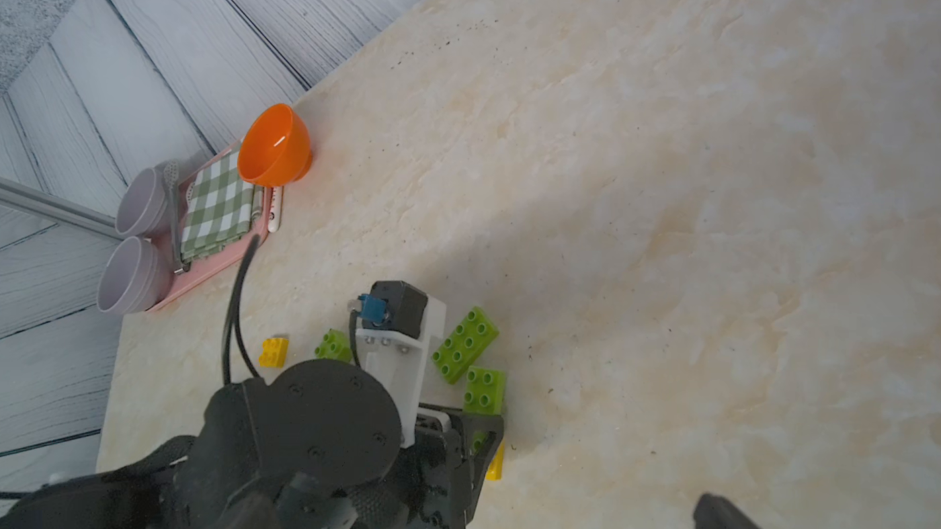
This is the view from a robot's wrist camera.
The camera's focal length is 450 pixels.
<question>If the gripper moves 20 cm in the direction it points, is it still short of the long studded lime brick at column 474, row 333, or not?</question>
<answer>yes</answer>
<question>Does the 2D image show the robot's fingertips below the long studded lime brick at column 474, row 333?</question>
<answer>Yes.</answer>
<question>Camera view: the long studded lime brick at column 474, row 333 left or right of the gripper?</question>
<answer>Hmm, left.</answer>
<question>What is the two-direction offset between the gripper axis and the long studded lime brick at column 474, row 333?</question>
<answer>Move the gripper 1.3 cm left and 14.8 cm down.</answer>
